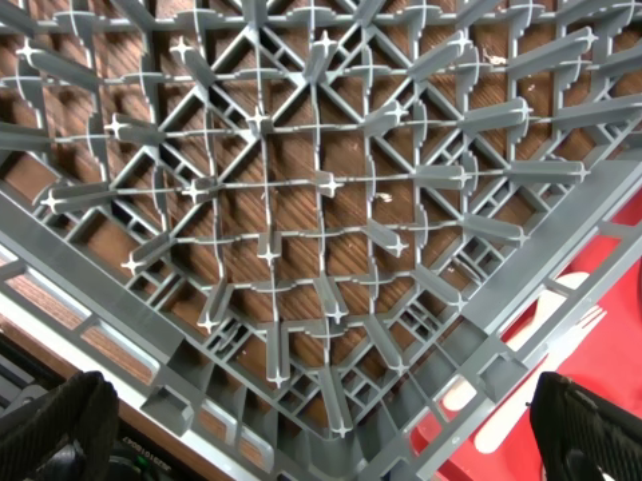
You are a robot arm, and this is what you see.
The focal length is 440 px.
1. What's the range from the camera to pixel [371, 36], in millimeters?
I'd estimate 302mm.
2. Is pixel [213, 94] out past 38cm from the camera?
no
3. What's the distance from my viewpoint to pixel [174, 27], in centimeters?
29.2cm from the camera.
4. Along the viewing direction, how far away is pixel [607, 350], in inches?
14.7in.
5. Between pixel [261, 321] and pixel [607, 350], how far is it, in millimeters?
My estimate is 300mm.
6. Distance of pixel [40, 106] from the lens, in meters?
I'd estimate 0.289m.
